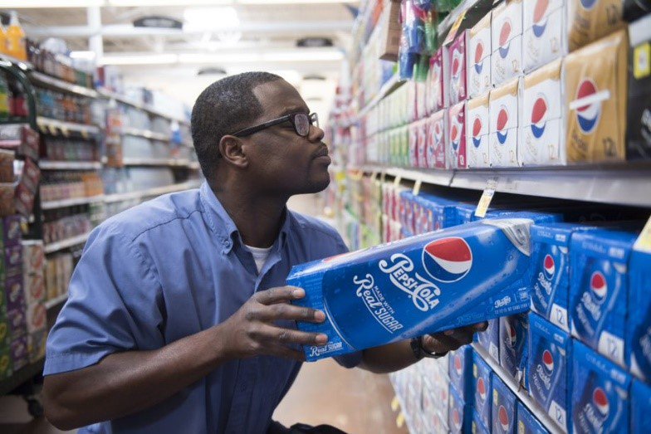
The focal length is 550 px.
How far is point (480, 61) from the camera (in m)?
1.549
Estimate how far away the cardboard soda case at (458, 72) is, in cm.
174.4
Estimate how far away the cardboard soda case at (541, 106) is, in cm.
112.4
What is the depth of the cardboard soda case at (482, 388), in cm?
162.7
